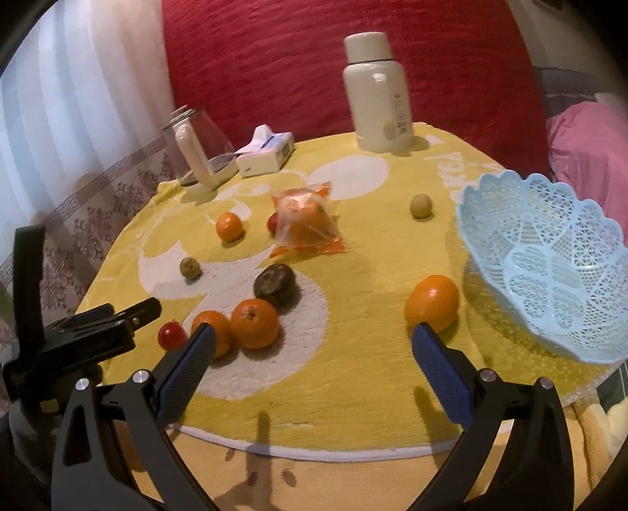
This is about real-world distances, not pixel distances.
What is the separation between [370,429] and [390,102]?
1.473 feet

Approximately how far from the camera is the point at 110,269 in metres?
0.360

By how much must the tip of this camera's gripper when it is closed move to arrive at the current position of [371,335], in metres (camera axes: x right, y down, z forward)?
(0.043, 0.020, 0.038)

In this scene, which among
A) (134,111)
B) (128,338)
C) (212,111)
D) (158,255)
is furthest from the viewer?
(212,111)

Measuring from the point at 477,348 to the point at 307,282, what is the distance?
15.7 centimetres

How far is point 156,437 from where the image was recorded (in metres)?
0.039

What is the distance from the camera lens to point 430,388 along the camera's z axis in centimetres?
12.3

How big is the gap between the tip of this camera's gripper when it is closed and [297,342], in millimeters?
58

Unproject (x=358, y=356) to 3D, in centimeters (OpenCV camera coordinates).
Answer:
(3.3, 6.9, 15.7)

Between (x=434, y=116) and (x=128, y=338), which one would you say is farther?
(x=434, y=116)

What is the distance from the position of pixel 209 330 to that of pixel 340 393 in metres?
0.093

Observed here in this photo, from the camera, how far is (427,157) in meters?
0.358

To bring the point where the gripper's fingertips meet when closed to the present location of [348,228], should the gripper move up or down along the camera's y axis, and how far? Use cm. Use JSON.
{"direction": "up", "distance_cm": 7.0}

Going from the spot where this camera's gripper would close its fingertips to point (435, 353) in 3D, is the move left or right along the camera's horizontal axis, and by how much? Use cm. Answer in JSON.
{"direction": "right", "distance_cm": 4.9}

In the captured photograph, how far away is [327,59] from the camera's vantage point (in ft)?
2.341

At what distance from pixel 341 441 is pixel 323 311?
0.346 feet

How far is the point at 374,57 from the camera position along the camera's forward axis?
30.5cm

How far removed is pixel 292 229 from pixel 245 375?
0.142 meters

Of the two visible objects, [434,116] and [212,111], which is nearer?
[434,116]

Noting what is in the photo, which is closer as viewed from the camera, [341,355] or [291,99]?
[341,355]

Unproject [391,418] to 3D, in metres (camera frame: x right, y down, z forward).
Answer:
(0.048, 0.096, 0.116)

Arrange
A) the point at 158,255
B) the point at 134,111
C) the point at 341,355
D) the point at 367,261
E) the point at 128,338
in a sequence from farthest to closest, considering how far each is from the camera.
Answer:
the point at 134,111, the point at 158,255, the point at 367,261, the point at 341,355, the point at 128,338

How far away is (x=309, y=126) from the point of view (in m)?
0.868

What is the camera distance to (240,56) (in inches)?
29.12

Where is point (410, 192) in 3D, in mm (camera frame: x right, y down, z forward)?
(131, -86, 292)

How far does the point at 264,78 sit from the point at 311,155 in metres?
0.634

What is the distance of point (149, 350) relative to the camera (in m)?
0.201
